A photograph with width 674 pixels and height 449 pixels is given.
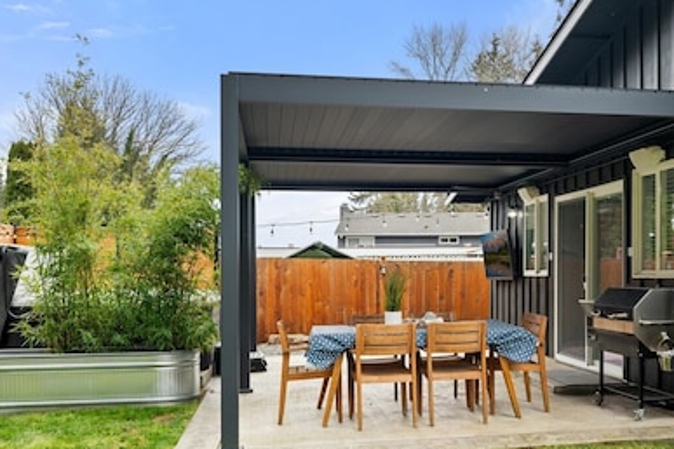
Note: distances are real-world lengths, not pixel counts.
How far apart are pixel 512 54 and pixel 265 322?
364 inches

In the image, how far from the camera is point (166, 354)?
5.32 metres

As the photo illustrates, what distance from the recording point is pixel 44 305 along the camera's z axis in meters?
5.40

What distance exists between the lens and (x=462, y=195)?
9.32 meters

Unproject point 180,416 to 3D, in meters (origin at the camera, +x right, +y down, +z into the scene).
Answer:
(-1.24, 1.54, 4.91)

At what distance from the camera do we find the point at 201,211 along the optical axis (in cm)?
544

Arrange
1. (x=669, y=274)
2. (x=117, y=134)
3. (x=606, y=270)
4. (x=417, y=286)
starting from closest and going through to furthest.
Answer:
(x=669, y=274) < (x=606, y=270) < (x=417, y=286) < (x=117, y=134)

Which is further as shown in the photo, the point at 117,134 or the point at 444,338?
the point at 117,134

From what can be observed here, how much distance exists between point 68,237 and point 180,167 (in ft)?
39.8

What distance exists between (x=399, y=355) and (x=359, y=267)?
5.52m

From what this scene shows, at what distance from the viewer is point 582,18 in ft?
19.2

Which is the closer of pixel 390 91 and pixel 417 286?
pixel 390 91

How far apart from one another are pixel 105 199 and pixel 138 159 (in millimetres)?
11254

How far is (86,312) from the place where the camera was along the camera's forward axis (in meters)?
5.42

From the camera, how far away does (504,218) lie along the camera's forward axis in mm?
8844

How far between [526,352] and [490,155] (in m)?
2.61

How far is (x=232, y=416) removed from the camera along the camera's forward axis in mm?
3805

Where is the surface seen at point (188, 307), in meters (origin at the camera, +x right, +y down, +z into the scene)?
(-1.31, 0.75, 5.59)

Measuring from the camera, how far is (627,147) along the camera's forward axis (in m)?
5.46

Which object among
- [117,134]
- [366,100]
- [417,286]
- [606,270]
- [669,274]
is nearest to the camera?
[366,100]

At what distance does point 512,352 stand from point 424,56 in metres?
12.1

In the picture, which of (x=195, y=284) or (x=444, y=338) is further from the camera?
(x=195, y=284)

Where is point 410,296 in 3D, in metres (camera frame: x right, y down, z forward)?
(1.27, 1.25, 10.44)
